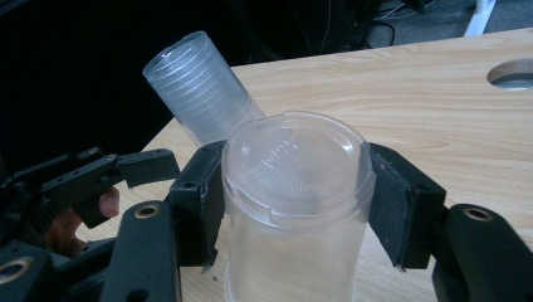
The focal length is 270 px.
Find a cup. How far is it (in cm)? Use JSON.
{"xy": [298, 176], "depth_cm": 8.4}
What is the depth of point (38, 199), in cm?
17.4
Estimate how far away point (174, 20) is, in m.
1.323
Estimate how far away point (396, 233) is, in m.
0.078
